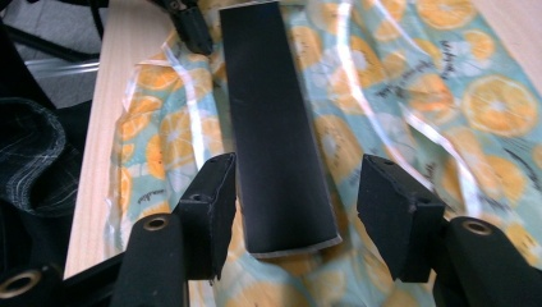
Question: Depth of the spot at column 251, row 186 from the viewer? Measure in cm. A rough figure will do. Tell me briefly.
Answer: Somewhere near 16 cm.

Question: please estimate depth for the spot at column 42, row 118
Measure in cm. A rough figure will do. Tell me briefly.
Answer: 25 cm or so.

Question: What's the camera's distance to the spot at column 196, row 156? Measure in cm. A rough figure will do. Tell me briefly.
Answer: Looks like 21 cm.

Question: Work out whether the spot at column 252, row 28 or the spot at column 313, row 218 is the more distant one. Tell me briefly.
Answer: The more distant is the spot at column 252, row 28.

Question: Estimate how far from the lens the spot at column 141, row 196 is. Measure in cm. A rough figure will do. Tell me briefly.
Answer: Roughly 21 cm from the viewpoint.

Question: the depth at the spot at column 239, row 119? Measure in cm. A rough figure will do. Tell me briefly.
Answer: It's 18 cm away.

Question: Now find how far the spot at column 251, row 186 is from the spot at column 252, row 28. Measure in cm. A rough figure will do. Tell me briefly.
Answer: Straight line: 13 cm.

